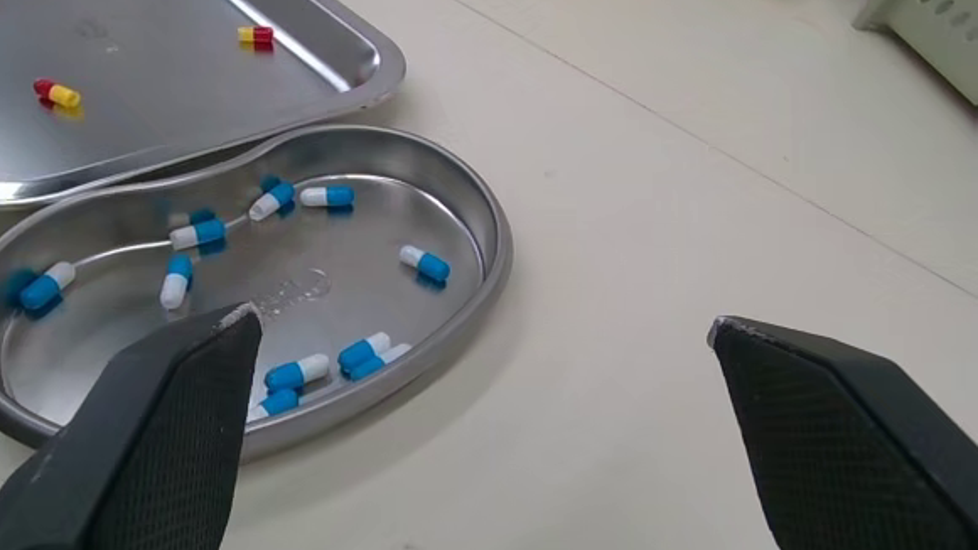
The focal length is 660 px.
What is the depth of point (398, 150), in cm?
27.6
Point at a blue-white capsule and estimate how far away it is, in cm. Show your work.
Pixel: (290, 375)
Endpoints: (267, 384), (328, 364)
Size in pixels = sqrt((328 - 267)^2 + (384 - 364)^2) = 64 px
Real size ≈ 1.9 cm
Depth = focal length * real size / size in pixels = 660 * 1.9 / 64 = 19.6 cm
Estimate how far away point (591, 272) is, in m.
0.27
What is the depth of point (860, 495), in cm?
6.9
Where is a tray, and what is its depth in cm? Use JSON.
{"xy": [324, 277], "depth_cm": 24.4}
